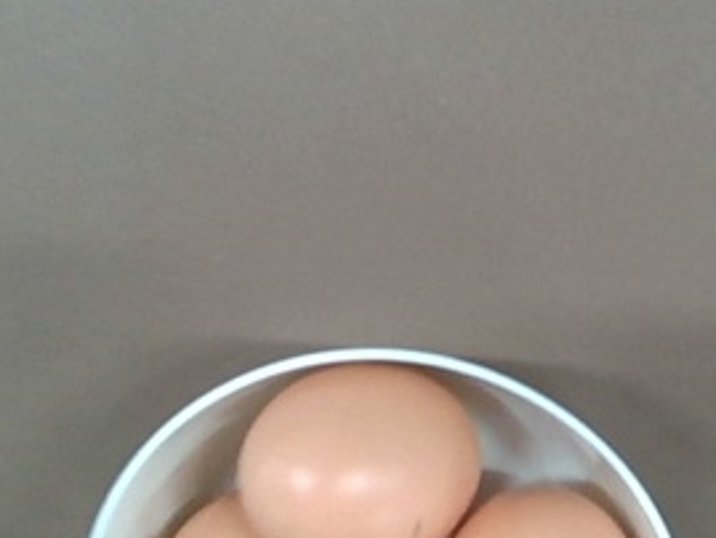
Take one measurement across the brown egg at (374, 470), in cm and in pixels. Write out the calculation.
Physical size ~ 4.5 cm
Edges: (240, 470), (480, 470)
Size in the image = 480 - 240 = 240 px
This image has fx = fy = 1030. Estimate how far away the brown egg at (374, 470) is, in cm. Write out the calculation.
Depth = focal length * physical size / size in the image = 1030 * 4.5 / 240 = 19.3 cm
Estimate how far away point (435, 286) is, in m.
0.227
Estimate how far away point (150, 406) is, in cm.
23.7
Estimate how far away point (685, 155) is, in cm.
21.8
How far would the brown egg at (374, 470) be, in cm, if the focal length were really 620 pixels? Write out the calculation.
Depth = focal length * physical size / size in the image = 620 * 4.5 / 240 = 11.6 cm
